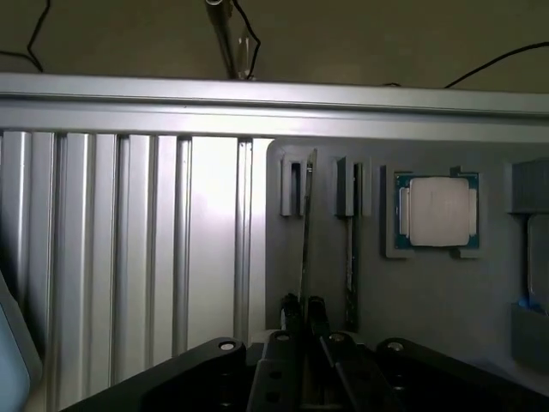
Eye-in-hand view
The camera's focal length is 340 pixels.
### Where along the depth axis is the ram located at (x=304, y=232), counting from the camera in inches? Answer in a sentence.
Looking through the camera, the ram located at (x=304, y=232) is about 8.2 inches away.

### Where along the depth axis is the square silver processor chip located at (x=437, y=210), counting from the camera in inches? Answer in a sentence.
Looking through the camera, the square silver processor chip located at (x=437, y=210) is about 7.9 inches away.

### Where along the depth axis is pixel (x=362, y=119), counting from the camera in inches? Tell me briefly.
Looking through the camera, pixel (x=362, y=119) is about 8.8 inches away.

### Where along the depth axis is pixel (x=362, y=165), counting from the camera in inches? Tell me briefly.
Looking through the camera, pixel (x=362, y=165) is about 7.6 inches away.

